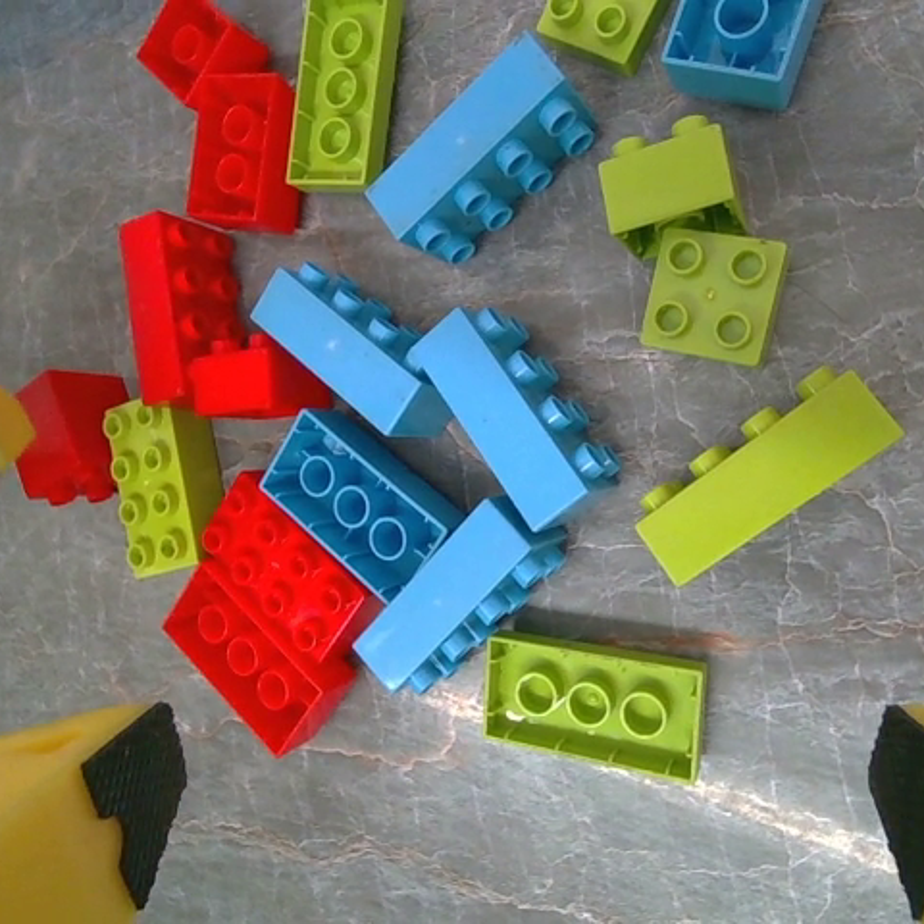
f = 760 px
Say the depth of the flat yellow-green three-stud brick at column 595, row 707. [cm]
21.8 centimeters, roughly.
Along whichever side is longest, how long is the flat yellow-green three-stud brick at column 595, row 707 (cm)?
It's 6.5 centimeters long.
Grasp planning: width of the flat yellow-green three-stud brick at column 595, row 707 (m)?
I'd estimate 0.033 meters.
